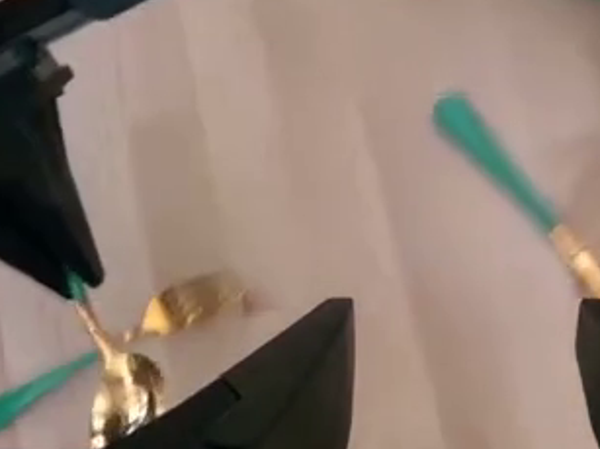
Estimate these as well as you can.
1. Range to the fork seen at (528, 211) in mm?
354 mm
2. Is the surface at (270, 53) less than 200 mm away from where the picture was taken? True or false?
false
3. What depth does the camera see the surface at (548, 186) at in mm?
354 mm
4. How far off is the surface at (462, 229) from whoever took this picture in mm?
360 mm
5. The surface at (421, 170) and the surface at (20, 209): which one is nearer to the camera?
the surface at (20, 209)
